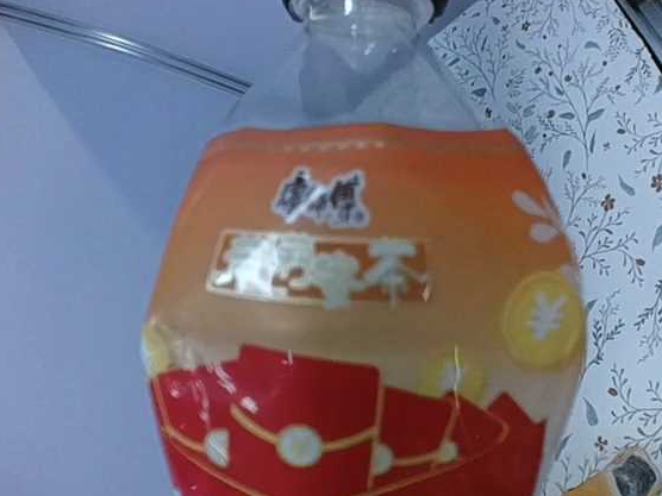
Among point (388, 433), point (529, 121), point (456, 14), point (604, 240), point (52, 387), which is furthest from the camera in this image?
point (456, 14)

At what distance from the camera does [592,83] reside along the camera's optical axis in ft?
1.33

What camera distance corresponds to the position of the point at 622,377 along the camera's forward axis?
0.31 meters

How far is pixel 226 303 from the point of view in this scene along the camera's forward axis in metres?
0.04

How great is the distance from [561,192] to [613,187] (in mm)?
70

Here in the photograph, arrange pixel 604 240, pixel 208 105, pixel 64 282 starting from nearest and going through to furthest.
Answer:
pixel 604 240 < pixel 64 282 < pixel 208 105

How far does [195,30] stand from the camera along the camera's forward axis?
780 mm

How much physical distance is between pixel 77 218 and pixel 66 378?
28.1 cm

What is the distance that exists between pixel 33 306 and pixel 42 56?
1.780 ft

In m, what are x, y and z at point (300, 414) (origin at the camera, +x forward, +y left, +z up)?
(0.039, 0.003, -0.017)

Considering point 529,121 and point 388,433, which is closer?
point 388,433

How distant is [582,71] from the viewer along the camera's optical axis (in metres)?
0.42

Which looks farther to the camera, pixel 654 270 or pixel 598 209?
pixel 598 209

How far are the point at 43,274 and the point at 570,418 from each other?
0.78m

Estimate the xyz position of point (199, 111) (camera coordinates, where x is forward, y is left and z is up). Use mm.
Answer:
(855, 300, 309)

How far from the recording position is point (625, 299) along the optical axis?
0.33 metres

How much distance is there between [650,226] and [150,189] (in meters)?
0.79

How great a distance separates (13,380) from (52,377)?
0.229 feet

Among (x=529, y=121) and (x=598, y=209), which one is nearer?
(x=598, y=209)

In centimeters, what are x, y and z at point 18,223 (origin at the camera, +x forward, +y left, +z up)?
(56.6, 54.7, 4.4)

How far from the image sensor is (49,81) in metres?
0.66

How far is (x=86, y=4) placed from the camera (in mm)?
673

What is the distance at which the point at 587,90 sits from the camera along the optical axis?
40.9cm
